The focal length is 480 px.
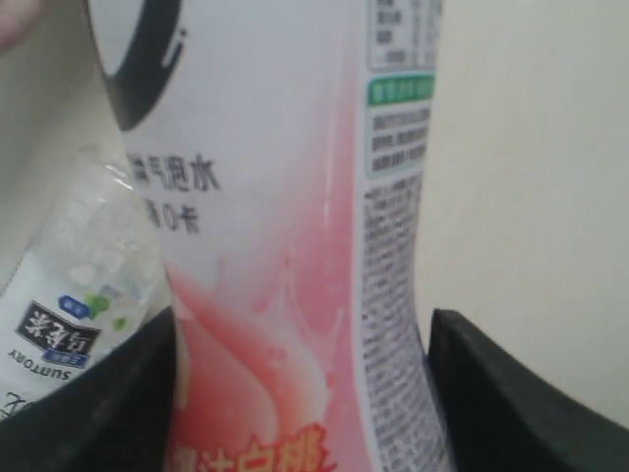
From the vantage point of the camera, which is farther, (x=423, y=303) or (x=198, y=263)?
(x=423, y=303)

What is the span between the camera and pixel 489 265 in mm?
254

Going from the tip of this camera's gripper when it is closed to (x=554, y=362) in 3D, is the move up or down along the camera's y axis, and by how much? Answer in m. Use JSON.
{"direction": "down", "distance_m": 0.043}

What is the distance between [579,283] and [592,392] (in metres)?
0.055

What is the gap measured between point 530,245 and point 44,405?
0.771 feet

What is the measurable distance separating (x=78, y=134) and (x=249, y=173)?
25.0cm

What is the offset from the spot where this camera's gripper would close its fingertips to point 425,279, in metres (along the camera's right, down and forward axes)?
(0.058, 0.003, 0.137)

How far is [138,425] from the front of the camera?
83mm

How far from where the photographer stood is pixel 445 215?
25.6 centimetres

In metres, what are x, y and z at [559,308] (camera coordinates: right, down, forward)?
(0.126, 0.048, 0.249)

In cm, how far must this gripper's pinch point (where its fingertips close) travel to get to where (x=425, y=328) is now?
15.1

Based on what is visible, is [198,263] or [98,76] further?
[98,76]

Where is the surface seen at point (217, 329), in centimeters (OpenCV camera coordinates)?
(-1.5, 1.8, 7.5)

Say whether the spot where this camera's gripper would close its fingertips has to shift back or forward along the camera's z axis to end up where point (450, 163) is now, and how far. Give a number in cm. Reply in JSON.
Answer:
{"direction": "forward", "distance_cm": 13.7}

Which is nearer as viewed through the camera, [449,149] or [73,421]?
[73,421]

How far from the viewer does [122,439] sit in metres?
0.077

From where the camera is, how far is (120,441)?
0.249 ft

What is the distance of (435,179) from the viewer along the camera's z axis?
0.257m

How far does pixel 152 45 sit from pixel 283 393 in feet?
0.177

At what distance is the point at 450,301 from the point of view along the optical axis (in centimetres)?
25.5

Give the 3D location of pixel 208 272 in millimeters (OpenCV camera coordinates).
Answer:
(-16, 9, 72)

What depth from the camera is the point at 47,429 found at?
0.067m

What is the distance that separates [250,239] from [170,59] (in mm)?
27

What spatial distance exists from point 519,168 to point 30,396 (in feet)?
0.819

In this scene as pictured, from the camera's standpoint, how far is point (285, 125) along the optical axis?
2.62 inches
